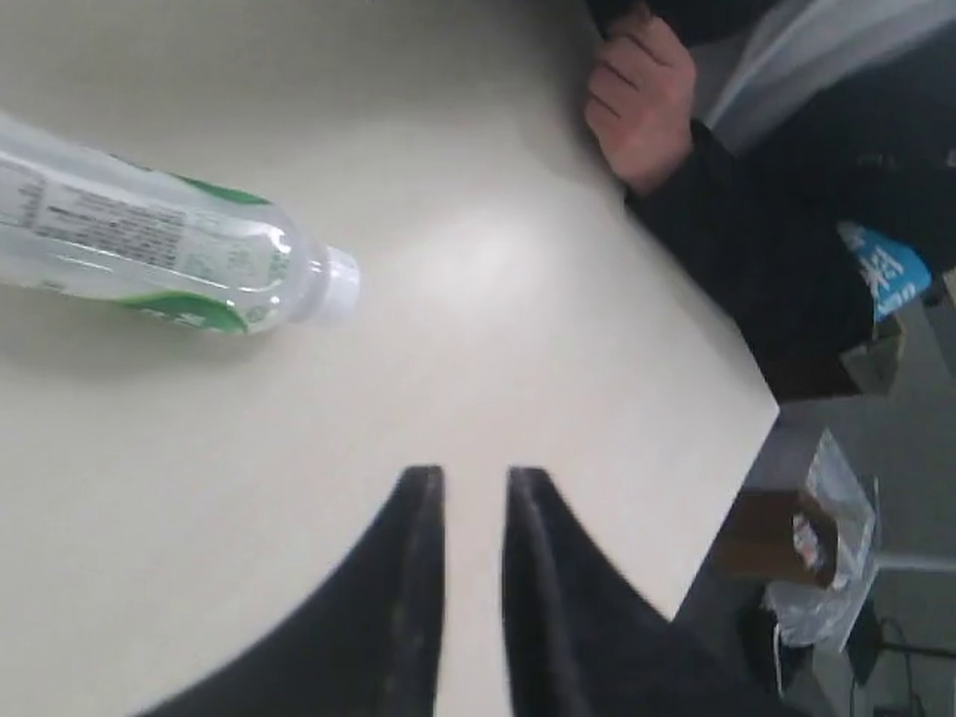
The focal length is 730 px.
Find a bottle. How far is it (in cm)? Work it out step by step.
Location: (184, 250)
Edges: (144, 311), (187, 178)
Size in the image = √((187 - 144)² + (311 - 178)²) = 140 px
Actual size ≈ 5.7 cm
Distance = focal length · actual size / size in the image = 730 · 5.7 / 140 = 29.7 cm
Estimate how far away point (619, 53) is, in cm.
53.2
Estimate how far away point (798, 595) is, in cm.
197.5
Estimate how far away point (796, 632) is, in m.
1.955
